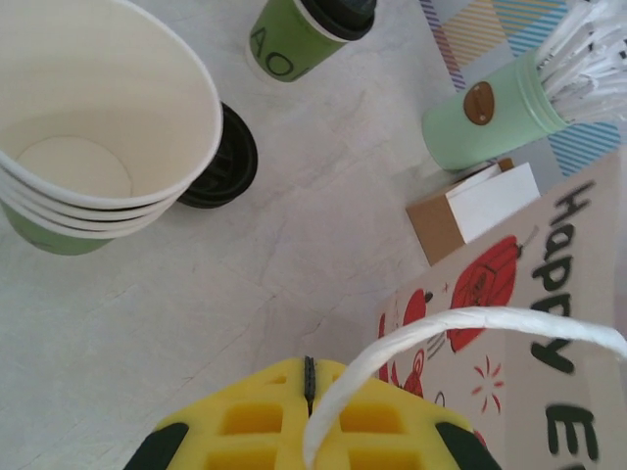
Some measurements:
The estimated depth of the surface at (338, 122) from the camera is 44.6 cm.
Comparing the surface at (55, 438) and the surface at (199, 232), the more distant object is the surface at (199, 232).
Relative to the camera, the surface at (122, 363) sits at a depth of 26.0 cm.
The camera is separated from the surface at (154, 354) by 27.2 cm.
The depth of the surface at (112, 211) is 14.6 cm.
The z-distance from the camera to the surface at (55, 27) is 14.7 cm.
